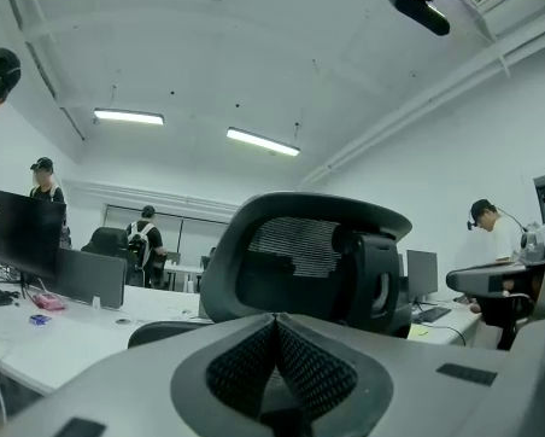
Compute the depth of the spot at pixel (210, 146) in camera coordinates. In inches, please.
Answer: 148.2
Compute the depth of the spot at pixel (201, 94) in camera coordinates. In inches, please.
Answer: 99.7
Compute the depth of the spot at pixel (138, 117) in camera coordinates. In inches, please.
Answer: 85.9
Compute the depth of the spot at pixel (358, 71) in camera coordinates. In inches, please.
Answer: 73.8
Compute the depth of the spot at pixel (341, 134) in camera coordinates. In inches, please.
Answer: 125.2
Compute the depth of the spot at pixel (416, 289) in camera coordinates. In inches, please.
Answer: 46.5
